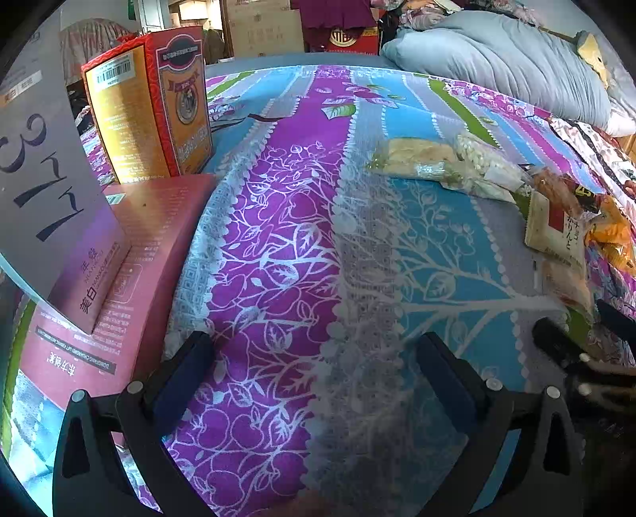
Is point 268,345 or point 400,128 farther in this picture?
point 400,128

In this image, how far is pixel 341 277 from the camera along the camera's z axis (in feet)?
0.382

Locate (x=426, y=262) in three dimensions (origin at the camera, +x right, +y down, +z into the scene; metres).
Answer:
(0.065, -0.002, 0.134)

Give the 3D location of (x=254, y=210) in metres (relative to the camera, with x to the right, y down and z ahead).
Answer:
(-0.040, -0.035, 0.151)

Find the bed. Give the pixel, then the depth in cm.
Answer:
(301, 223), 12.9 cm

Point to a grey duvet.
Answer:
(501, 52)

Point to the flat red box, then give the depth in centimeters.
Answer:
(130,275), 10.5 centimeters

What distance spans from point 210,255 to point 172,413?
90 millimetres

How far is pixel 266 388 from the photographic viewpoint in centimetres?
8.9

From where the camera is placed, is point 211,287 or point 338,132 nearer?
point 211,287

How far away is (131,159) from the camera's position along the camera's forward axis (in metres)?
0.139

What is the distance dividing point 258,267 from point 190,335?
50mm

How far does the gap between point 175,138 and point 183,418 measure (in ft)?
0.596

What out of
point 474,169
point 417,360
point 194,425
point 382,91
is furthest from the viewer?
point 382,91

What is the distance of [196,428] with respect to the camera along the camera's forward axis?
0.254 feet

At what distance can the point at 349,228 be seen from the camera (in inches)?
5.73

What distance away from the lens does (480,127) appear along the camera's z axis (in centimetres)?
28.0

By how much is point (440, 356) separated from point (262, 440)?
0.254 ft

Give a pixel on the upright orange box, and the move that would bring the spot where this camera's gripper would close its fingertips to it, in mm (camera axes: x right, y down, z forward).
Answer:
[154,103], offset (-108, -142, -22)

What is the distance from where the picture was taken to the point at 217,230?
141 millimetres

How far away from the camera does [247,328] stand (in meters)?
0.105
